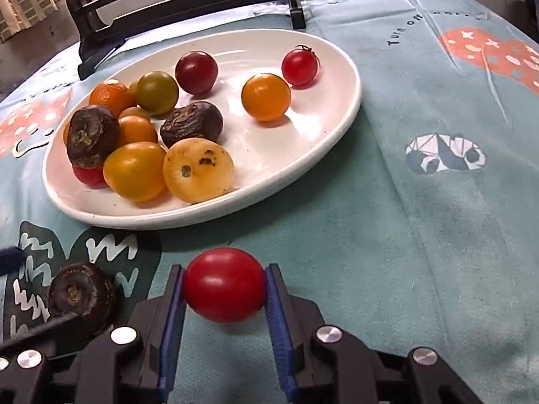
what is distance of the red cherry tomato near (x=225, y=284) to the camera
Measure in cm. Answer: 10.6 centimeters.
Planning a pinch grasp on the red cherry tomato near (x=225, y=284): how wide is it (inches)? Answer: 1.1 inches.
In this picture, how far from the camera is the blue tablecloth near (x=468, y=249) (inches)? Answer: 4.7 inches.
